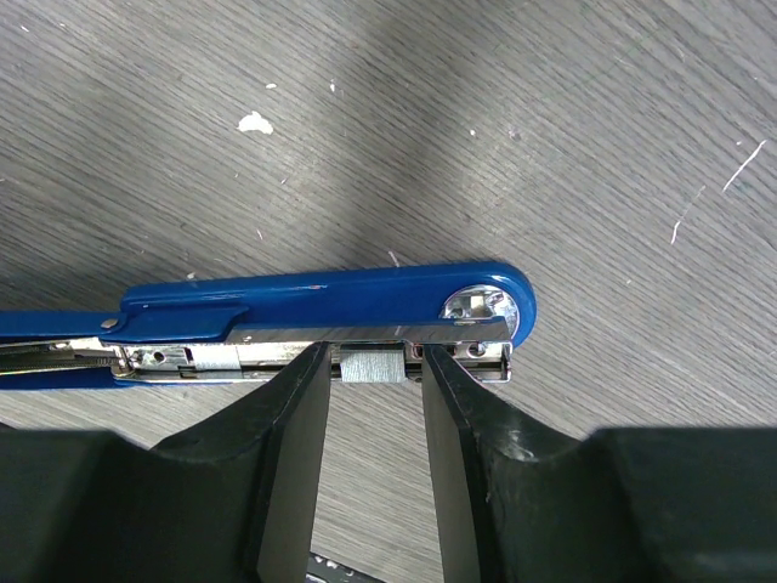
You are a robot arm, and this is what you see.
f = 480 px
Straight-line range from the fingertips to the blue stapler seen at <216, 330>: 2.1 inches.
